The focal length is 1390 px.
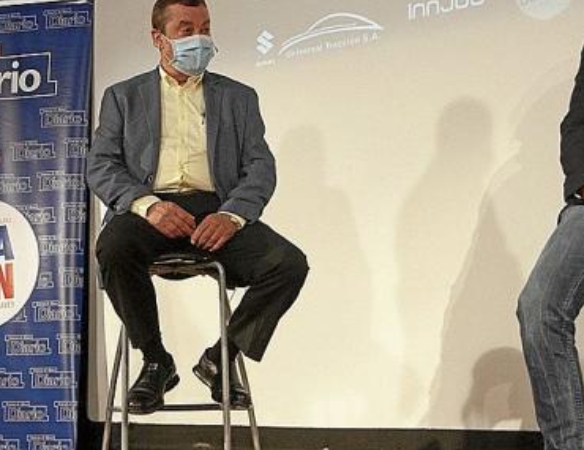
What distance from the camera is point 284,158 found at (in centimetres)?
452

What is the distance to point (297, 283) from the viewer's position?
3362mm

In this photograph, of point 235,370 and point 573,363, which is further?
point 235,370

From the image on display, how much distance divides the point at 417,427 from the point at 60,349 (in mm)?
1276

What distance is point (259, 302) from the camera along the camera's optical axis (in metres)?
3.37

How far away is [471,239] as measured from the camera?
407 cm

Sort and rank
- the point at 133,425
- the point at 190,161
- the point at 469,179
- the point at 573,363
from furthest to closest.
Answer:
the point at 133,425 → the point at 469,179 → the point at 190,161 → the point at 573,363

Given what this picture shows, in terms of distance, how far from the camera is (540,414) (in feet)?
9.67

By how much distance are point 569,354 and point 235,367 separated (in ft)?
3.52

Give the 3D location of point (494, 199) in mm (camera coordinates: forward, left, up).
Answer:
(4018, -580, 73)

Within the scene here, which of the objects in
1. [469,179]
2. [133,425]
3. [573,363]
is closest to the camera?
[573,363]

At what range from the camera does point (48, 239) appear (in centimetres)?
472

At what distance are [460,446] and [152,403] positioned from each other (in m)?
1.19

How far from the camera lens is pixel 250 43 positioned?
182 inches

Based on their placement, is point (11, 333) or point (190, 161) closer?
point (190, 161)

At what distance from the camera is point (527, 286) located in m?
2.97

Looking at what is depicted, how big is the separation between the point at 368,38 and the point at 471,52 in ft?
1.24

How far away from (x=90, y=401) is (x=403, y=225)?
1454 mm

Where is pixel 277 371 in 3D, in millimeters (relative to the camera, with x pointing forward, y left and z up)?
(4490, 49, -474)

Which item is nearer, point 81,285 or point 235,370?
point 235,370

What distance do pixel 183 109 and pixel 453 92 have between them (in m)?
0.99

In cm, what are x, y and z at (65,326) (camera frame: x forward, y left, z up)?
(467, 77, -34)

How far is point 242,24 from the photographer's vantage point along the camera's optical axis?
4642 mm
